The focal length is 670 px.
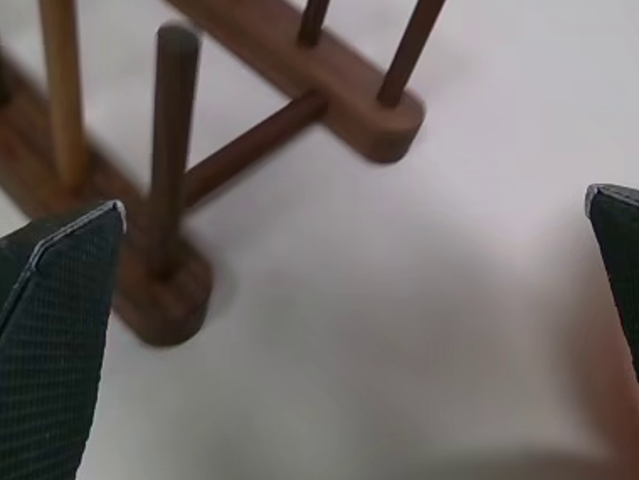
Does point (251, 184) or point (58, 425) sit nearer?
point (58, 425)

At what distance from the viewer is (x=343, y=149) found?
0.796 ft

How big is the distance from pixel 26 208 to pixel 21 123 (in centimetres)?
2.7

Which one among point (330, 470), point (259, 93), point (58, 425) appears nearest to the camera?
point (58, 425)

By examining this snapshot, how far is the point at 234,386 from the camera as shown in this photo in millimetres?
182

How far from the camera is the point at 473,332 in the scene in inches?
8.15

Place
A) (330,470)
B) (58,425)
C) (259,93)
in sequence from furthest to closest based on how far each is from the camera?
(259,93) → (330,470) → (58,425)

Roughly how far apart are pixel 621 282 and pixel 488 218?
14.1 centimetres

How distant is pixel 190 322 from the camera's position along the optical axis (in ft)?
0.591

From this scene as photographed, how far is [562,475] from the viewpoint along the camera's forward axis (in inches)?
7.37

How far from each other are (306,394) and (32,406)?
4.76 inches

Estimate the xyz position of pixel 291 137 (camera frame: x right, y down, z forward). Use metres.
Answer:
(-0.010, -0.038, 0.240)

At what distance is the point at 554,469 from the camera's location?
18.8cm

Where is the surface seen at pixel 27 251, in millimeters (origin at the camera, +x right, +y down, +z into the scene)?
(-33, 1, 74)

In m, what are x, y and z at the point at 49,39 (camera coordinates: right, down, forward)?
(-0.063, -0.047, 0.148)

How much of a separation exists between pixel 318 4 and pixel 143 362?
137 millimetres

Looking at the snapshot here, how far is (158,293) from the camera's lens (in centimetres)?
17.5

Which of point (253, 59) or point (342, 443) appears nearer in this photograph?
point (342, 443)

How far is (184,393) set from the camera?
17.8cm

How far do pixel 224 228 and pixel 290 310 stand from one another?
1.35 inches

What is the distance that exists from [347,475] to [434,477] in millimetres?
23

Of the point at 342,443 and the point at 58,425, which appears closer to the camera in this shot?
the point at 58,425

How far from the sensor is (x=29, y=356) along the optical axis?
6.9cm
